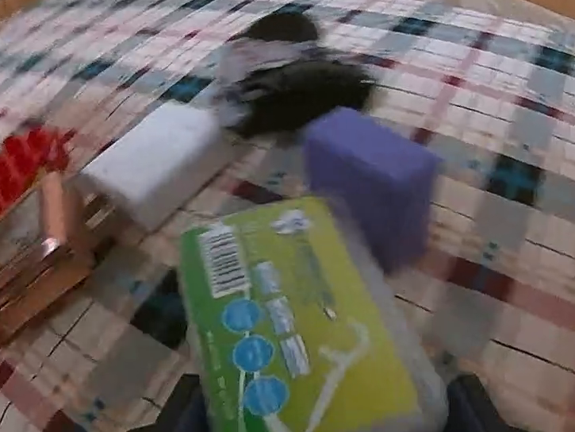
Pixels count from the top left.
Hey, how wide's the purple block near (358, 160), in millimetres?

28 millimetres

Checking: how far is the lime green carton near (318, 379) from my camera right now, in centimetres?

10.3 centimetres

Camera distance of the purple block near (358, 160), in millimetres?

132 millimetres

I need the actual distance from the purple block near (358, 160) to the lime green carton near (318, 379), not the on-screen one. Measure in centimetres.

6.1 centimetres

